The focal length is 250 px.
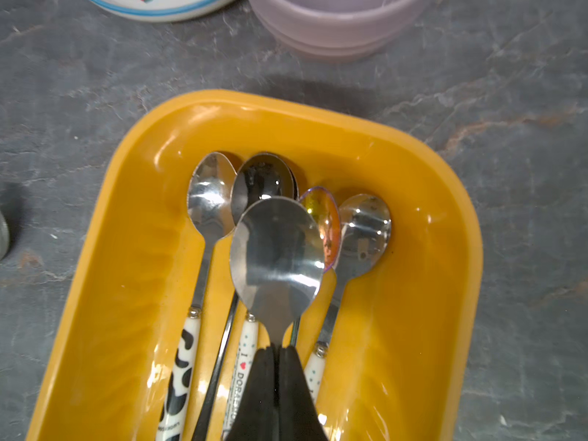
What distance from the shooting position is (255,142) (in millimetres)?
133

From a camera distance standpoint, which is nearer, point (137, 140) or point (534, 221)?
point (137, 140)

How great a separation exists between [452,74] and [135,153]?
0.207 m

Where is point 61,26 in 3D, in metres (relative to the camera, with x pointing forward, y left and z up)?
(0.186, 0.191, 0.148)

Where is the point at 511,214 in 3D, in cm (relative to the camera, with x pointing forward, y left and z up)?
(17.2, -13.9, 0.4)

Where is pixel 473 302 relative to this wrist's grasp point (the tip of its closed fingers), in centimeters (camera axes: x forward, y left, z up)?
(0.7, -7.6, 2.1)

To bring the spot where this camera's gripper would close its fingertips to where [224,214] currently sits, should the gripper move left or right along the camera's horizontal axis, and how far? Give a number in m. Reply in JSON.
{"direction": "left", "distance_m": 0.037}

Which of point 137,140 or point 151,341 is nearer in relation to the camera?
point 137,140

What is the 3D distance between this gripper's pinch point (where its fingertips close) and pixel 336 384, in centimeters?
8.4

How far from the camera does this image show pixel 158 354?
158 mm

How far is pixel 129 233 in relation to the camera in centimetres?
12.0

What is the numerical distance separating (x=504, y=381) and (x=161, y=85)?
11.76 inches

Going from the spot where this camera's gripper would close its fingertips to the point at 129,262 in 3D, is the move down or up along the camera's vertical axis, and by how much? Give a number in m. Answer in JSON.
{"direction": "up", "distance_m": 0.029}

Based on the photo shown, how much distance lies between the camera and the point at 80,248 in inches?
6.70

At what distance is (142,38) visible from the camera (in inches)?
7.24

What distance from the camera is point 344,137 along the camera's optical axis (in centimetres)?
11.6

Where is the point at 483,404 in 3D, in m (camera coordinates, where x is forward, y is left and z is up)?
(0.162, -0.116, -0.105)

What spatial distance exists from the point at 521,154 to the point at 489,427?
0.161m

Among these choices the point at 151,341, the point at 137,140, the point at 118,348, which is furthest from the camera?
the point at 151,341

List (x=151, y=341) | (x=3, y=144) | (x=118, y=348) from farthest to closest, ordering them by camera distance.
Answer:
(x=3, y=144) > (x=151, y=341) > (x=118, y=348)

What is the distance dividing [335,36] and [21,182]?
9.65 inches

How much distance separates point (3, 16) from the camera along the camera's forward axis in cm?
18.7

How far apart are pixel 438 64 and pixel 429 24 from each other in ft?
0.095

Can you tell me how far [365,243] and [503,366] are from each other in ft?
0.371

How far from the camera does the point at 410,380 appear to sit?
124 mm

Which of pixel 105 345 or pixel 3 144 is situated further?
pixel 3 144

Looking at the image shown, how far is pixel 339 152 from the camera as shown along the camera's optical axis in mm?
127
